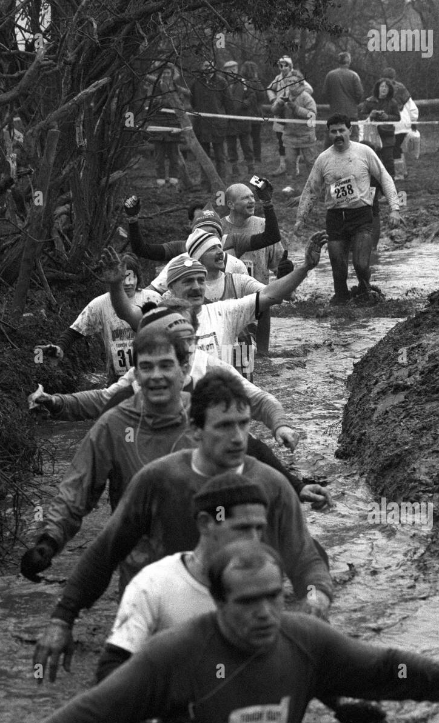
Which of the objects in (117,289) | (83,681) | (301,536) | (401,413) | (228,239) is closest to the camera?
(301,536)

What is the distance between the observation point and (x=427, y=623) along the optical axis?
6613 millimetres

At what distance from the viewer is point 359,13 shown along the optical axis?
28.6m

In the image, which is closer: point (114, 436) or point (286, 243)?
point (114, 436)

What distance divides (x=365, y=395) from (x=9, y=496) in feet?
10.5

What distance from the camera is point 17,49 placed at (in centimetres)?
1389

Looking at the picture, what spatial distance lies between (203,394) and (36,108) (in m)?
9.23

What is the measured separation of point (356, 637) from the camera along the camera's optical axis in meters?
6.54

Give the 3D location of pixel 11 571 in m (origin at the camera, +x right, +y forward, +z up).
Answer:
(-1.19, 7.64, -1.21)

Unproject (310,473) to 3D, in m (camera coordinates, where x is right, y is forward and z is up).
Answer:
(0.66, 9.63, -0.81)

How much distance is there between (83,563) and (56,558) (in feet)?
10.2

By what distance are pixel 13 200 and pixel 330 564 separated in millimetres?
8242

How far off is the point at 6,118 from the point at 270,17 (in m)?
4.80

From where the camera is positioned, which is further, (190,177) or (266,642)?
(190,177)

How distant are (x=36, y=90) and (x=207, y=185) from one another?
10.0m

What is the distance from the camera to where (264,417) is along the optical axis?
6758 millimetres

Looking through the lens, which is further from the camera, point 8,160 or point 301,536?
point 8,160

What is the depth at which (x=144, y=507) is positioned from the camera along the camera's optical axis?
495cm

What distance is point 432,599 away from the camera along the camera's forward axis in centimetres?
693

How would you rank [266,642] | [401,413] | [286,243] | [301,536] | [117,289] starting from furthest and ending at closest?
[286,243]
[401,413]
[117,289]
[301,536]
[266,642]

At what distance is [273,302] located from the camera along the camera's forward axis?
8038 millimetres

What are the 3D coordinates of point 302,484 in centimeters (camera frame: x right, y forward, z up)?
(37, 596, -55)

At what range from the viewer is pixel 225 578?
3771 mm
